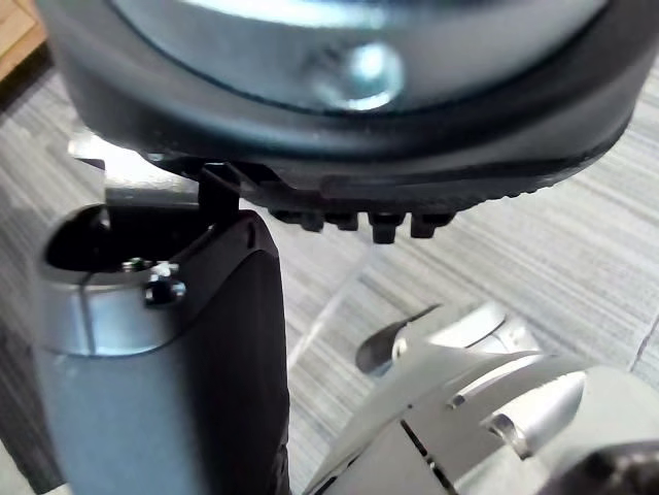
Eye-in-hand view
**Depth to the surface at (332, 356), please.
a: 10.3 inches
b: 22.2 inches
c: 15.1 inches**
b

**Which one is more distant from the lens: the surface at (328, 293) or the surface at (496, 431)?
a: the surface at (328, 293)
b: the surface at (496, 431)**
a

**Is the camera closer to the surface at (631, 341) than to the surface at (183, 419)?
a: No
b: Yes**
a

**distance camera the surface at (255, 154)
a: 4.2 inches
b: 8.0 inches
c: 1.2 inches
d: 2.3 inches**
d

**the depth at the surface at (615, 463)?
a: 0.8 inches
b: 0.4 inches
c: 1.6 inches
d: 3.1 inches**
d

